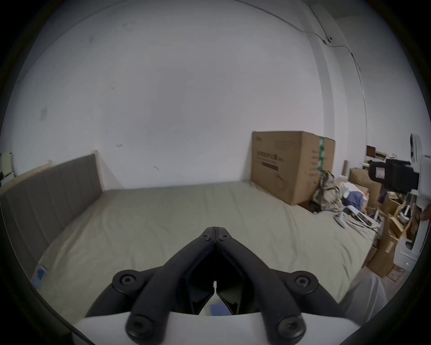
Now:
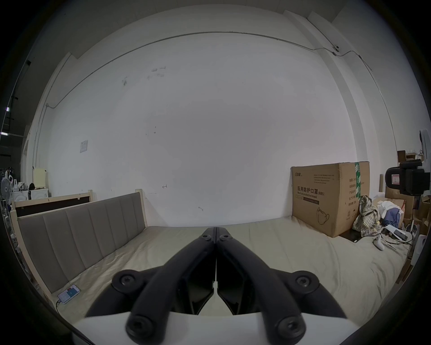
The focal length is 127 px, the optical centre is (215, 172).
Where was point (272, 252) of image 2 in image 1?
[227, 213]
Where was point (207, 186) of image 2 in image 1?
[163, 144]
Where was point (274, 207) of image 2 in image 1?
[232, 169]
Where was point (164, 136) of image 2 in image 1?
[122, 92]
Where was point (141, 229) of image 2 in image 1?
[97, 194]
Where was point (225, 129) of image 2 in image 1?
[187, 86]
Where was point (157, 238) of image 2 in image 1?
[112, 201]
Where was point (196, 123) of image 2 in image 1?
[157, 78]
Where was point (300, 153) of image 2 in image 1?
[264, 119]
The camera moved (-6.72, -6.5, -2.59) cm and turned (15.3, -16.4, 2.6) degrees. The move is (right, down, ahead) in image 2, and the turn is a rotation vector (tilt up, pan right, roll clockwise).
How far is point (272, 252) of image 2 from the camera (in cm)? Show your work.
Match in image 1: (227, 213)
Lens distortion: too large to triangulate
Estimated depth ≈ 59.3 cm
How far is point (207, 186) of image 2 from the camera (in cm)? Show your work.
Match in image 1: (163, 144)
Lens distortion: small
Without the rotation = (163, 144) rotated by (-15.3, 16.4, -2.6) degrees = (202, 181)
Parallax in x = 202 - 207 = -5 px, too small to triangulate
Estimated depth ≈ 114.0 cm
